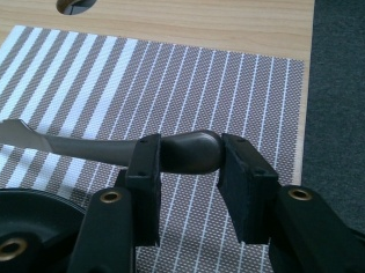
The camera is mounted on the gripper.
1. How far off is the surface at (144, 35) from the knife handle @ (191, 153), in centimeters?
18.7 centimeters.
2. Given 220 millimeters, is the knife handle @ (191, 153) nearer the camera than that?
Yes.
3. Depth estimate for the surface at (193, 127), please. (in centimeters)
20.0 centimeters.
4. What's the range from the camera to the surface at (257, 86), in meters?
0.211 meters.
